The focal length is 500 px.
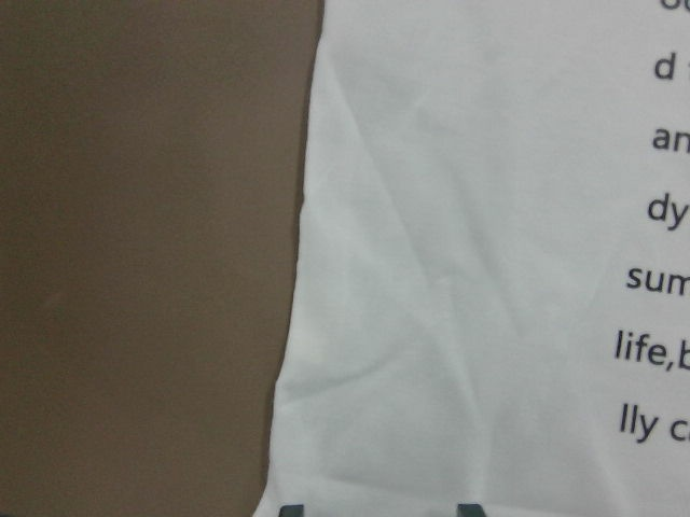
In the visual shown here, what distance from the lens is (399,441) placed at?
0.158 metres

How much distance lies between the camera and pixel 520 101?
0.160 metres

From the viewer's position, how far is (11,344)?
0.162 meters

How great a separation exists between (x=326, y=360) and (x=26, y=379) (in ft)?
0.320

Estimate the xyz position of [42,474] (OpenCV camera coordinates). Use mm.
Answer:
(-98, 69, 161)

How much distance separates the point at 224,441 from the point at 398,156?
0.350 feet

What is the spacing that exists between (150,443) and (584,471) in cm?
13.8

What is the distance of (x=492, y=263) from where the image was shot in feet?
0.522

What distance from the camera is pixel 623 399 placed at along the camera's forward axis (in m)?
0.158

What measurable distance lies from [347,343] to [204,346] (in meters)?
0.046

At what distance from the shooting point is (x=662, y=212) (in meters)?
0.158

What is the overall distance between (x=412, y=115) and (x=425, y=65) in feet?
0.055

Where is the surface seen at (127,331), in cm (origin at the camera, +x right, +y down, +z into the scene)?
(-7.0, 2.3, 16.2)

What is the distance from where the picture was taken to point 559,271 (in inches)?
6.25

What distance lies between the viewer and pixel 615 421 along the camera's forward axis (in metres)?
0.158

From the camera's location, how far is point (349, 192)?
160mm

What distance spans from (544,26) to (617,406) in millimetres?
123

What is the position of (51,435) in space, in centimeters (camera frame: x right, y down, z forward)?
(-9.5, 5.6, 16.1)
